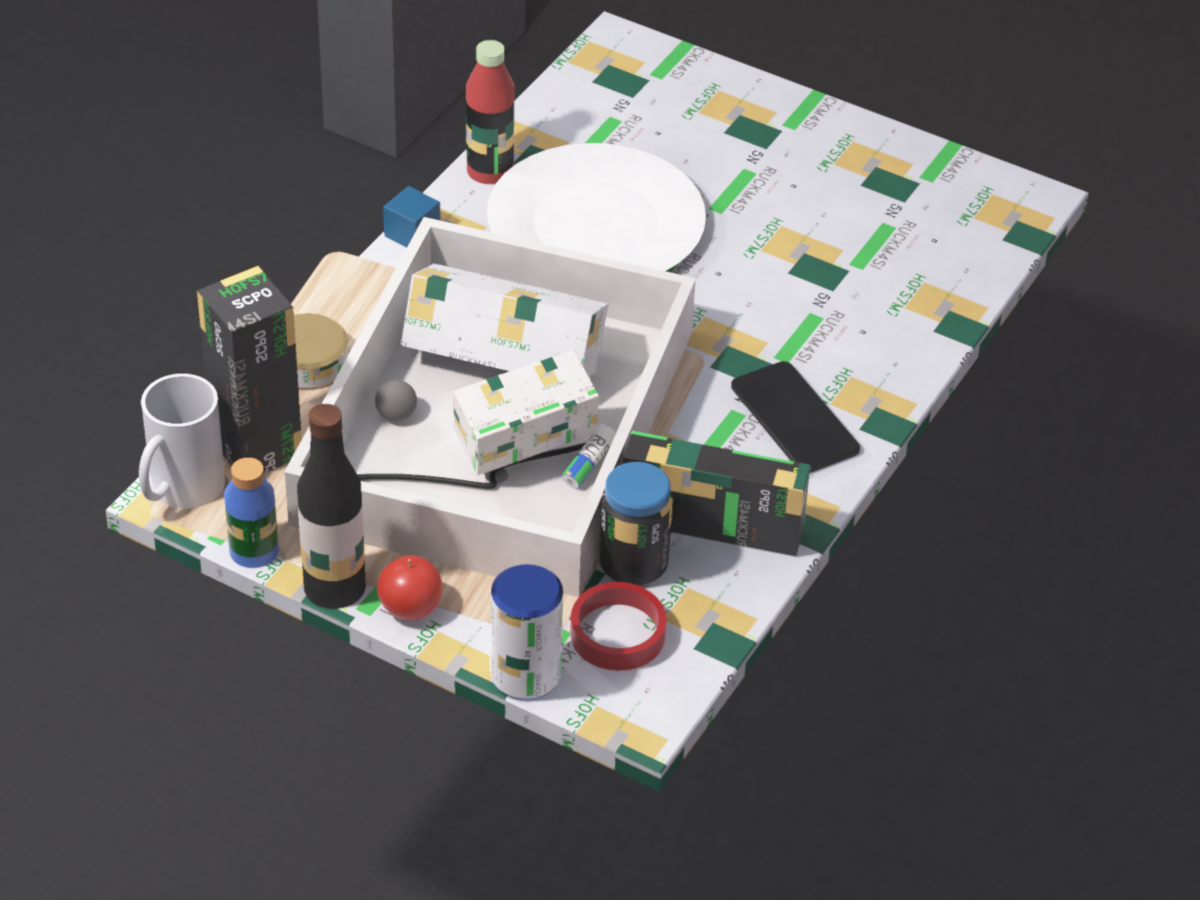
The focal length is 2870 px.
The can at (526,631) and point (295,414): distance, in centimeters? 39 centimetres
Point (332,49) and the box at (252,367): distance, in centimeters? 169 centimetres
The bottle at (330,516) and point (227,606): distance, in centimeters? 116 centimetres
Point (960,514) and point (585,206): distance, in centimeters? 99 centimetres
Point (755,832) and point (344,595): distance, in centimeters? 98 centimetres
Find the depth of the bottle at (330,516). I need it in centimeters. 266 centimetres
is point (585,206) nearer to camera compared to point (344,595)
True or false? false
